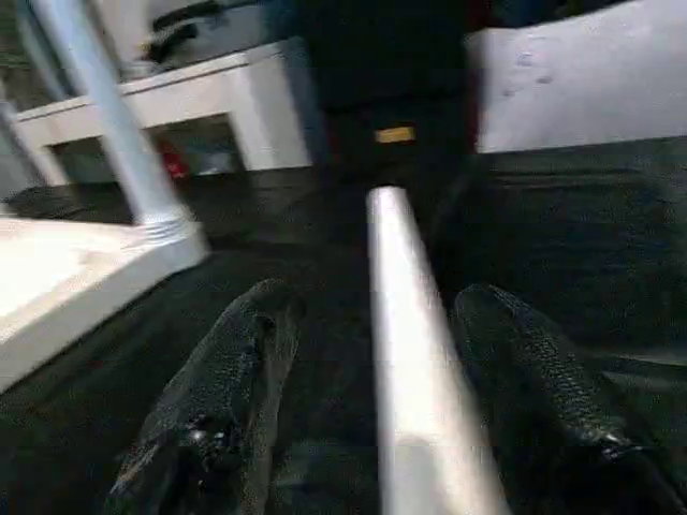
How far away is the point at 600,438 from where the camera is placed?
0.063 metres

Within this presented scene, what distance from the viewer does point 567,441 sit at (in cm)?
6.4

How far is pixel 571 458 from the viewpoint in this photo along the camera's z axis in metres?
0.064

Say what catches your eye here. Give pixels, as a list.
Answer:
- fitted leg (102, 119)
- loose leg (413, 342)
